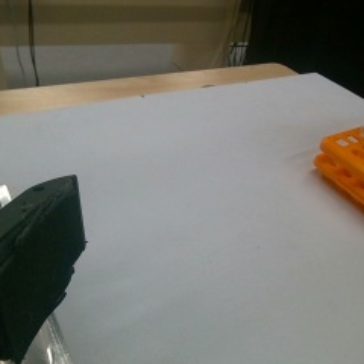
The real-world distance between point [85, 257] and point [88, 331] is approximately 5.9 cm.
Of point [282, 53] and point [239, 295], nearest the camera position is point [239, 295].
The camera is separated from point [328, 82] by 62.4 cm.
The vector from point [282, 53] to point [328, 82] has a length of 91.5 cm.
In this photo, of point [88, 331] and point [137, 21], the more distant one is point [137, 21].
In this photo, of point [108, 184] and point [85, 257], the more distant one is point [108, 184].
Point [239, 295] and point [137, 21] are 164.6 cm apart.
